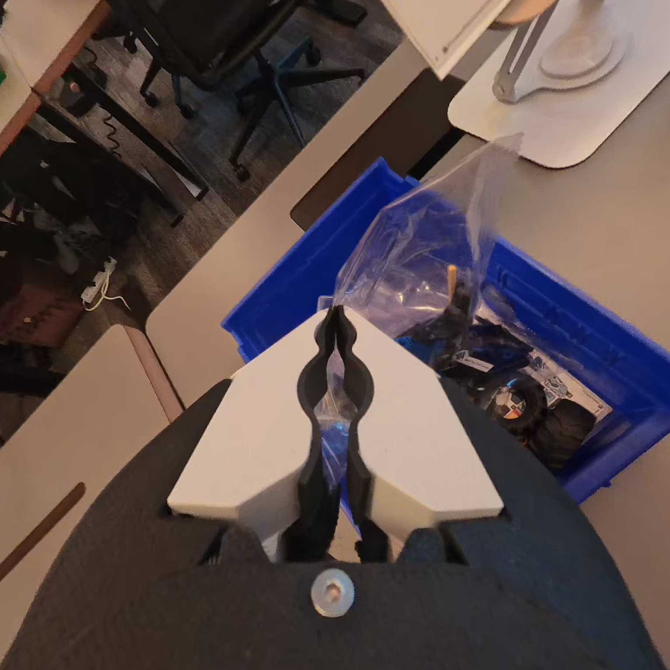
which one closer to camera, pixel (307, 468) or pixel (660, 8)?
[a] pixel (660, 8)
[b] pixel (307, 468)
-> [b] pixel (307, 468)
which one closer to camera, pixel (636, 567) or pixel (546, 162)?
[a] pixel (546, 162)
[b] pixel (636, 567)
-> [b] pixel (636, 567)
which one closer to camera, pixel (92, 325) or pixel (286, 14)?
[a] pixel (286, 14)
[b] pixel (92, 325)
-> [a] pixel (286, 14)
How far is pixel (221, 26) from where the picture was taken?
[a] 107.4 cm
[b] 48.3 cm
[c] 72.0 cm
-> [a] 107.4 cm
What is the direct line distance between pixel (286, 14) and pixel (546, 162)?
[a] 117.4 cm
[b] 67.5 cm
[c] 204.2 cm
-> [a] 117.4 cm
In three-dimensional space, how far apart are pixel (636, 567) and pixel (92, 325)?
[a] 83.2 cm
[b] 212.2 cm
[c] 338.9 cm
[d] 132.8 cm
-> [b] 212.2 cm
